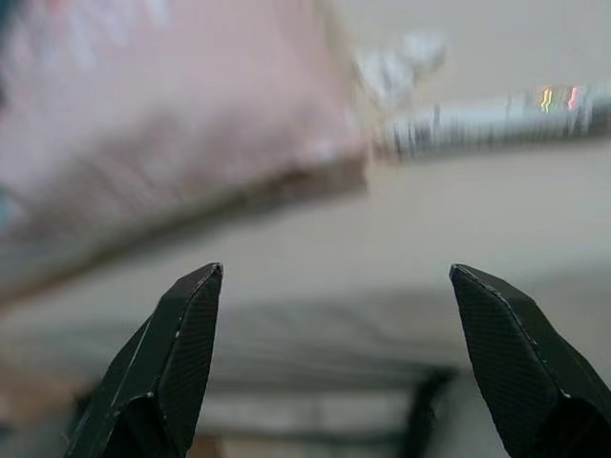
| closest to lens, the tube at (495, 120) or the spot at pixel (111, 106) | the spot at pixel (111, 106) |
